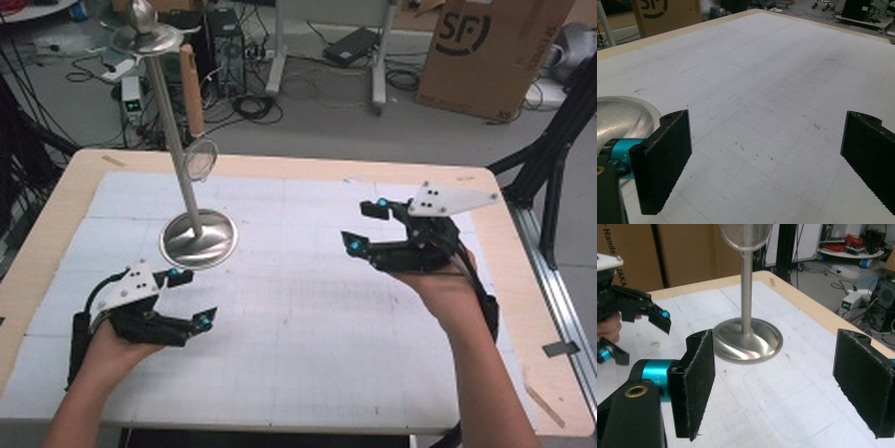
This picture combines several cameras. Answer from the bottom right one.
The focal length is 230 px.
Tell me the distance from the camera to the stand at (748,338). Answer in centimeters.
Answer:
Estimated at 44.4 cm.
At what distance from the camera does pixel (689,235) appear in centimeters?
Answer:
I'd say 173.5 cm.
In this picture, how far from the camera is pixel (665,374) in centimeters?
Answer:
Around 7.3 cm.
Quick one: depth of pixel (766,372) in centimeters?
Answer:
Somewhere near 38.7 cm.
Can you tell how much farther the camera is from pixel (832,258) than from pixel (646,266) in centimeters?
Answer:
Approximately 108.7 cm.
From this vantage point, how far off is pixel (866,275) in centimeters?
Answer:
249.9 cm from the camera.
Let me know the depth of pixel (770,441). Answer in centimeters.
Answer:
Somewhere near 28.9 cm.
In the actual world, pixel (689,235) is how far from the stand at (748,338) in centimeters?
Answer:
Just about 156.4 cm.
